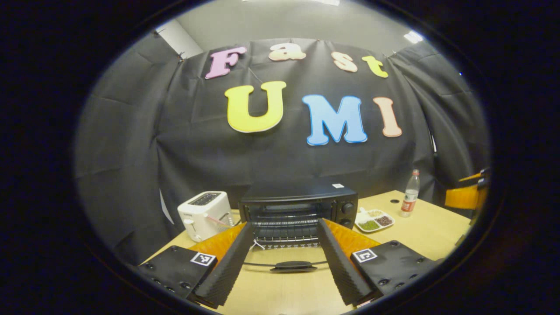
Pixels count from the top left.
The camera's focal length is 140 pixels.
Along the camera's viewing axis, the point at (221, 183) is 710 millimetres out.
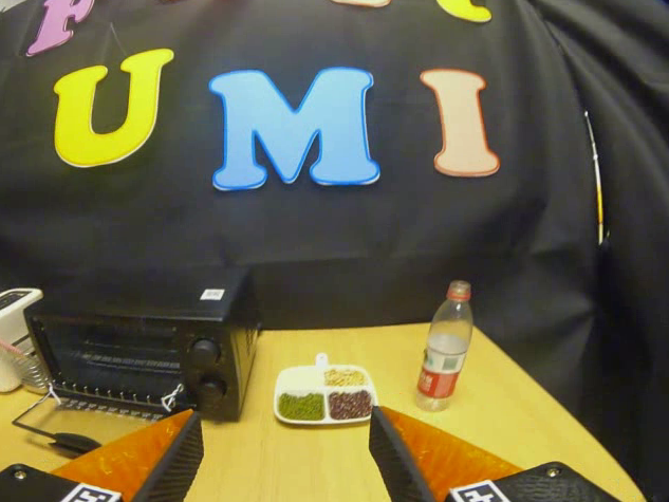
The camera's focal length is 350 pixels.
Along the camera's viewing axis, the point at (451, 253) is 700 millimetres out.
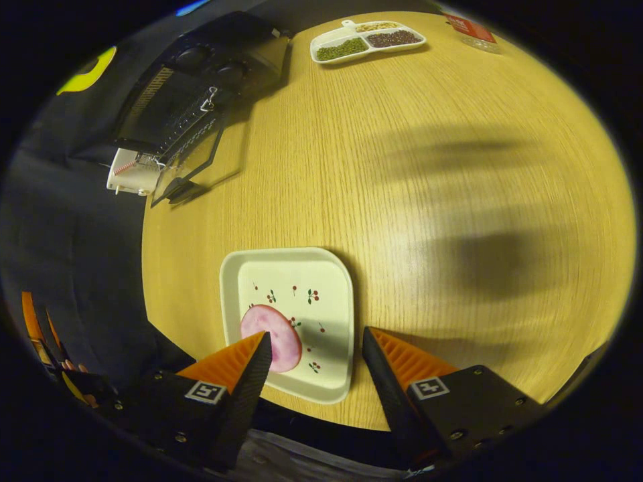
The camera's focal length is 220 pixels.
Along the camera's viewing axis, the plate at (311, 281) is 154 millimetres out.
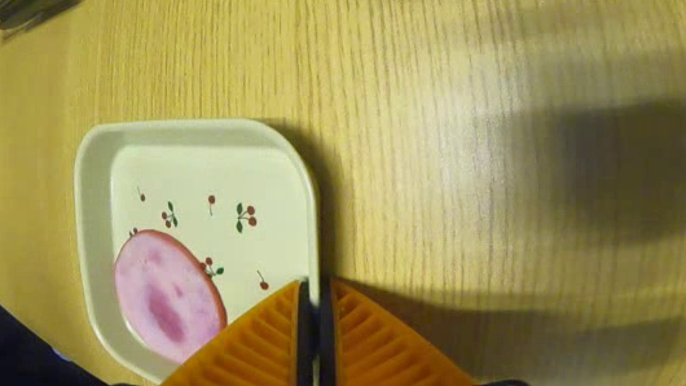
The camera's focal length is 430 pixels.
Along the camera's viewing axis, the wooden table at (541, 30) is 106 millimetres out.
